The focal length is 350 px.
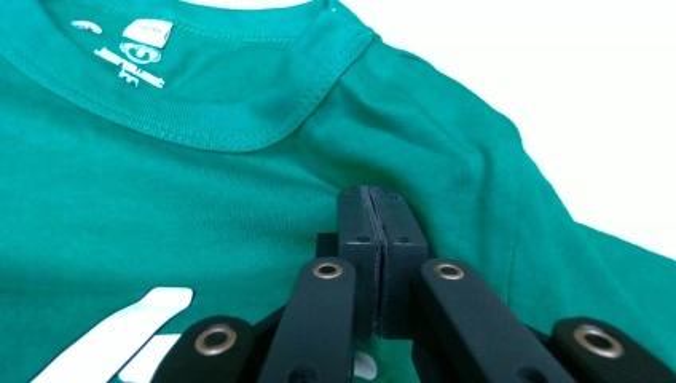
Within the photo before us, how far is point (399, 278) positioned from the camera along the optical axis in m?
0.077

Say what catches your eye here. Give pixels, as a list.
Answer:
- shirt (198, 198)

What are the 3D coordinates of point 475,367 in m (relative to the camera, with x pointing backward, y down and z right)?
(-0.048, 0.025, 0.019)

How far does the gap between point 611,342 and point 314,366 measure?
0.046 metres

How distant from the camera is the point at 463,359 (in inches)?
2.03

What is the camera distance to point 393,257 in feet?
0.251

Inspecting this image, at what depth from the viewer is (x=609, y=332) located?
5.5 cm

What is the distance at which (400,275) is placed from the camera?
0.253ft

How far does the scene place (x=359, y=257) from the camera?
0.078 meters

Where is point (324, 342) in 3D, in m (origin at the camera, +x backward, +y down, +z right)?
(-0.052, 0.023, -0.002)

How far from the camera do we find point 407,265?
0.077 meters

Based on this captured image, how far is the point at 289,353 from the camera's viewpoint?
0.050 m
